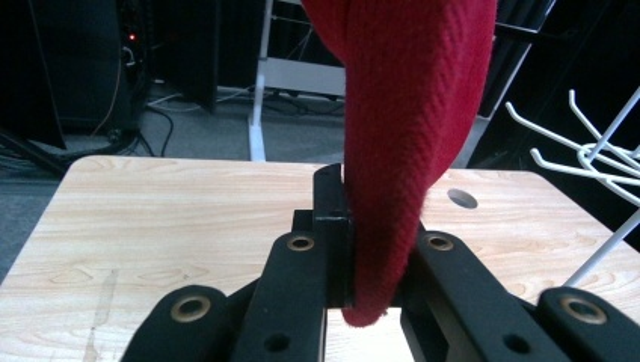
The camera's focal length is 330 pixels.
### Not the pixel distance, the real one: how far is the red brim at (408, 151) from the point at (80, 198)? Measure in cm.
Approx. 40.6 cm

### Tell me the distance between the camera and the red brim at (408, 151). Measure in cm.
Approx. 6.5 cm

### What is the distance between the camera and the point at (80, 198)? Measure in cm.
Approx. 35.8 cm

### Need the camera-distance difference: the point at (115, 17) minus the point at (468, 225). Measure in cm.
Approx. 66.9 cm

